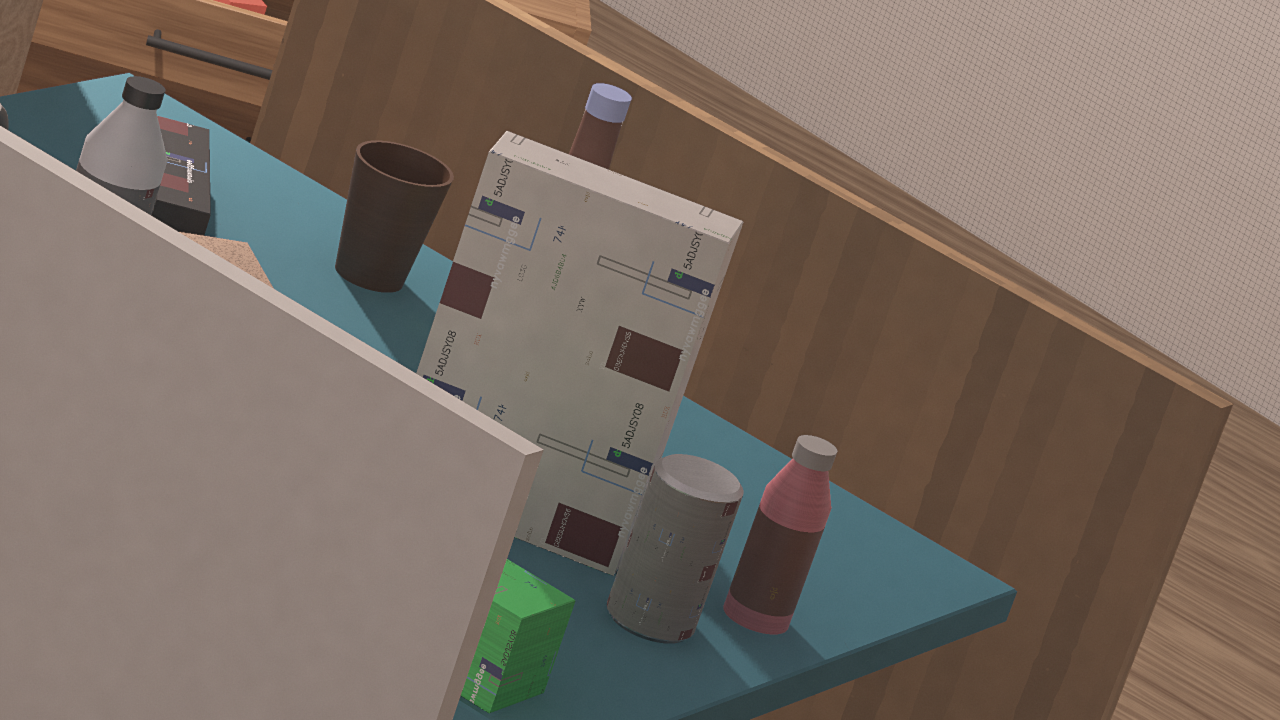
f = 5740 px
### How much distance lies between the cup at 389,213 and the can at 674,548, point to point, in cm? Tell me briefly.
The cup at 389,213 and the can at 674,548 are 54 cm apart.

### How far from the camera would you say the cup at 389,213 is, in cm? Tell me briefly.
Along the camera's viewing axis, the cup at 389,213 is 446 cm out.

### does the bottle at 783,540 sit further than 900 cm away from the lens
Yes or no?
No

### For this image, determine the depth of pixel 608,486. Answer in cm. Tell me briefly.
Pixel 608,486 has a depth from the camera of 413 cm.

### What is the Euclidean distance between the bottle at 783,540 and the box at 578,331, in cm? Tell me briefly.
From the bottle at 783,540 to the box at 578,331 it is 21 cm.

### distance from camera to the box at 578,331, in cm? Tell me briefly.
Along the camera's viewing axis, the box at 578,331 is 410 cm out.

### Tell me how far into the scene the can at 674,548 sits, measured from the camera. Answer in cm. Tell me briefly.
Relative to the camera, the can at 674,548 sits at a depth of 404 cm.

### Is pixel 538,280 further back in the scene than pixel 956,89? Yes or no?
No

